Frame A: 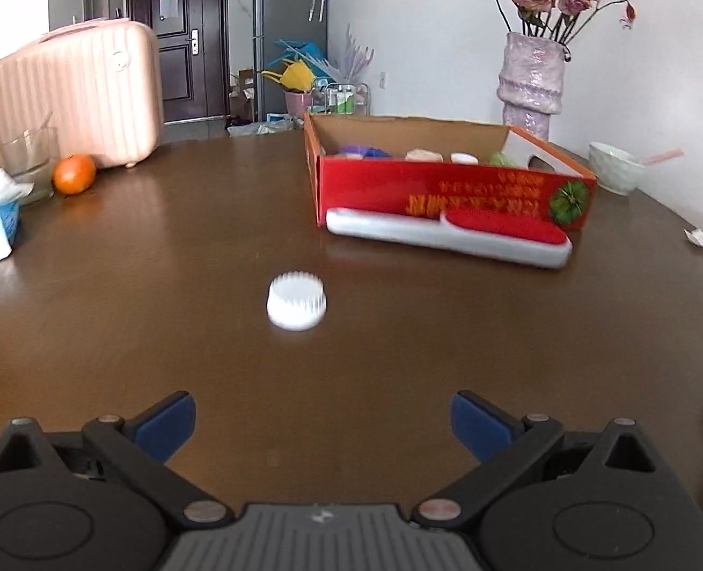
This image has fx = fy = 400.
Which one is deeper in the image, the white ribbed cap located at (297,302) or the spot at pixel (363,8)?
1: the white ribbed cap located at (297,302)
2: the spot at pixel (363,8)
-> 2
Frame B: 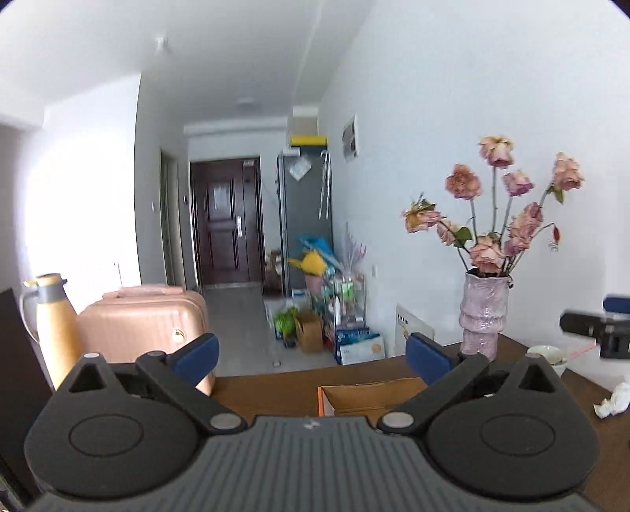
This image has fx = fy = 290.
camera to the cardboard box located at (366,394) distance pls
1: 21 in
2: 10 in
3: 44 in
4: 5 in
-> 1
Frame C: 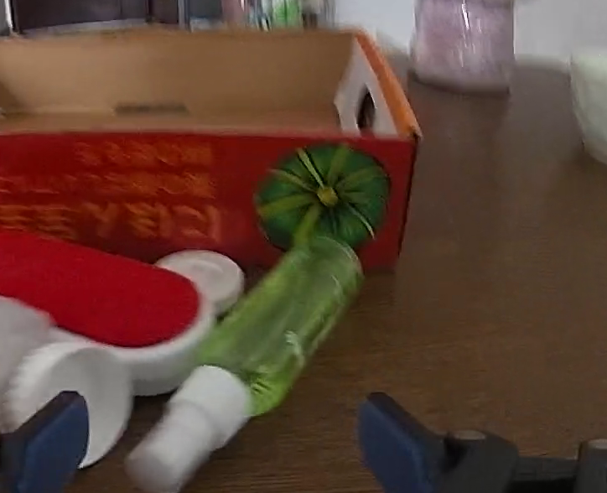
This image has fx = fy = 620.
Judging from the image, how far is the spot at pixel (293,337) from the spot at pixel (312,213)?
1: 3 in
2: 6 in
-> 1
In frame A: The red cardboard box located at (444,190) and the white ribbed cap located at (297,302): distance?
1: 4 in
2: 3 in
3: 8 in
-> 3
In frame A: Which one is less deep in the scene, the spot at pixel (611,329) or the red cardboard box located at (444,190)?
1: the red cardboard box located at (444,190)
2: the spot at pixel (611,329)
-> 2
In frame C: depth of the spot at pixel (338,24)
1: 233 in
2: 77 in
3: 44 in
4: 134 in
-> 2
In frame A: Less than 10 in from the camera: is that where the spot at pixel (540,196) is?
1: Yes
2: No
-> 2
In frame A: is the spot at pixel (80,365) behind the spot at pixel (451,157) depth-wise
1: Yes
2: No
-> 2
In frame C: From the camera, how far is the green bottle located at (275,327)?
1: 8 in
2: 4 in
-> 1
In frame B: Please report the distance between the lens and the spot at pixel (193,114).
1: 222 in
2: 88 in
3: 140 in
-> 3
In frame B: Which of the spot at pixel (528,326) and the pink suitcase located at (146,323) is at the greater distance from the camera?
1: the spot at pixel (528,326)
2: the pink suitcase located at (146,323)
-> 1
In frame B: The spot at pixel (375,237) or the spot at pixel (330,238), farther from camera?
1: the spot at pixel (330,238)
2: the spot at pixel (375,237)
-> 1
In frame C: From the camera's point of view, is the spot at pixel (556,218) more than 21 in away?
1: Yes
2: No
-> 2
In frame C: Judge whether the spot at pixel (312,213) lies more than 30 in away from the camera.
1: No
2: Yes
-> 1
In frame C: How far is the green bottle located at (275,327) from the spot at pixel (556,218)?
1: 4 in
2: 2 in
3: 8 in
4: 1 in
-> 3
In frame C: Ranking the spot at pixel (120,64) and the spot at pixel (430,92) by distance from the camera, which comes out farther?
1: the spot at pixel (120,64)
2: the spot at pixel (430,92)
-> 2
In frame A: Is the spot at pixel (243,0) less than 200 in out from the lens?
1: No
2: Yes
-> 2
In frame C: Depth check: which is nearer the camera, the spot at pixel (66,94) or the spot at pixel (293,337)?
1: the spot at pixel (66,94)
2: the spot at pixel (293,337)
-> 2
